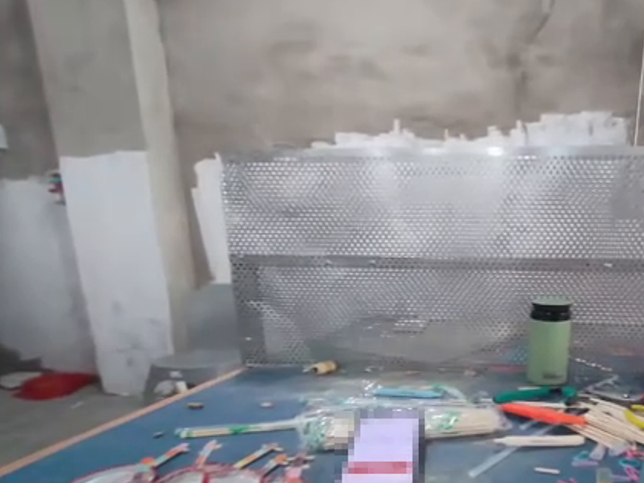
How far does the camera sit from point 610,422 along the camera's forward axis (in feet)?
1.60

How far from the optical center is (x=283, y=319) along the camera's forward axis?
96.2cm

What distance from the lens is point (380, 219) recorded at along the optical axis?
94.4cm

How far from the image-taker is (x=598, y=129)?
2.24m

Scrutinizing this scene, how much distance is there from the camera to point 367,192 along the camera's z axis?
0.95 m

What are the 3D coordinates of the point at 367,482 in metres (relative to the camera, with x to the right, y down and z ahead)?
(0.033, 0.288, 0.406)

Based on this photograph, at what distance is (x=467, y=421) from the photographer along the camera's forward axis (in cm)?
53.1

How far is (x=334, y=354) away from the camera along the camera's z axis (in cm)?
92.0

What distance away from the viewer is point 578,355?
32.86 inches

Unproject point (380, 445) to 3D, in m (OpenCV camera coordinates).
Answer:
(0.053, 0.280, 0.470)

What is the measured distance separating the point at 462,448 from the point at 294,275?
0.55m

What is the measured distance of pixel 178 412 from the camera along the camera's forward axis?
0.75 m

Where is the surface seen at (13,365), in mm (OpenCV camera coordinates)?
(-2560, 1495, 5107)
